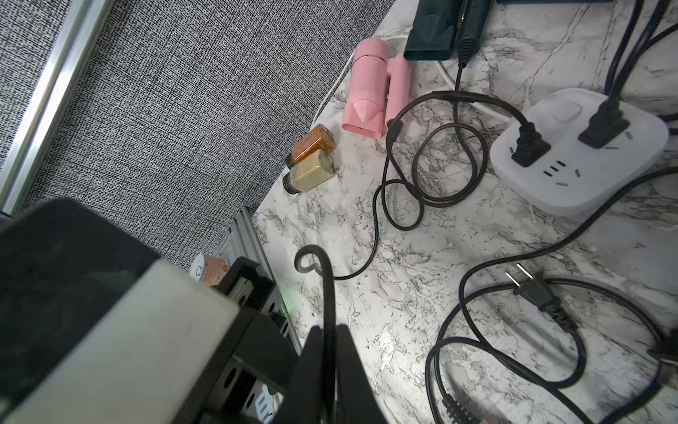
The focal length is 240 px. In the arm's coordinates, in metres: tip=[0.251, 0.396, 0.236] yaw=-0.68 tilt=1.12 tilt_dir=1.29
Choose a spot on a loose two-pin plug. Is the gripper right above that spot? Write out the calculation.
Loose two-pin plug: at (535, 290)
Spot straight below the gripper: (468, 348)
Offset right in the picture ≈ 0.071 m
Offset up in the picture ≈ 0.042 m
Picture right, in the arm's axes = (cos(yaw), sin(yaw)) = (cos(-0.68), sin(-0.68)) = (0.778, -0.629)
Picture up, in the arm's axes = (-sin(yaw), cos(yaw)) = (0.629, 0.778)
Move = offset right * picture right + offset up * picture up = 0.071 * (0.778, -0.629) + 0.042 * (0.629, 0.778) = (0.082, -0.012) m
Goal = tip + move = (0.251, 0.396) + (0.082, -0.012) = (0.333, 0.384) m
Length of the move = sqrt(0.082^2 + (-0.012)^2) = 0.083 m
Lined up (within 0.02 m)? 0.083 >= 0.02, so no
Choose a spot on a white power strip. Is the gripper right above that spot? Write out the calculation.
White power strip: at (594, 172)
Spot straight below the gripper: (468, 348)
Offset right in the picture ≈ 0.140 m
Offset up in the picture ≈ 0.122 m
Picture right, in the arm's axes = (cos(yaw), sin(yaw)) = (cos(-0.68), sin(-0.68)) = (0.778, -0.629)
Picture up, in the arm's axes = (-sin(yaw), cos(yaw)) = (0.629, 0.778)
Move = offset right * picture right + offset up * picture up = 0.140 * (0.778, -0.629) + 0.122 * (0.629, 0.778) = (0.186, 0.007) m
Goal = tip + move = (0.251, 0.396) + (0.186, 0.007) = (0.437, 0.403) m
Length of the move = sqrt(0.186^2 + 0.007^2) = 0.186 m
Lined up (within 0.02 m)? 0.186 >= 0.02, so no
